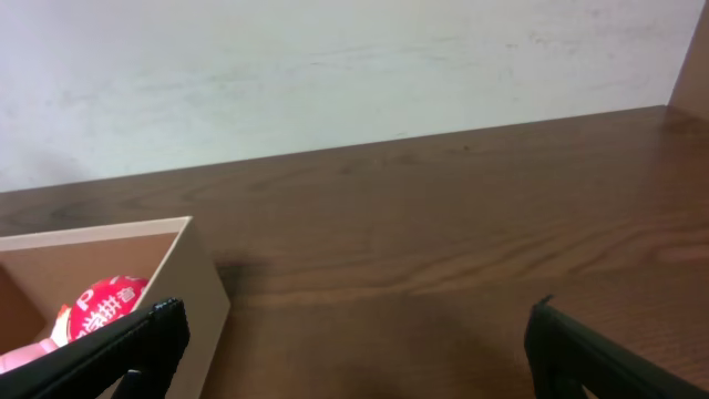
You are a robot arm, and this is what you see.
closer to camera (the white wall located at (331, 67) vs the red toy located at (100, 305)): red toy
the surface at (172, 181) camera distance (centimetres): 58.7
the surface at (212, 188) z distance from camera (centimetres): 54.2
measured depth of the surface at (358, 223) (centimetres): 42.3
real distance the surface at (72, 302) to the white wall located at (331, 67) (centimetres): 43.1
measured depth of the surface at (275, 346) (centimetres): 29.2
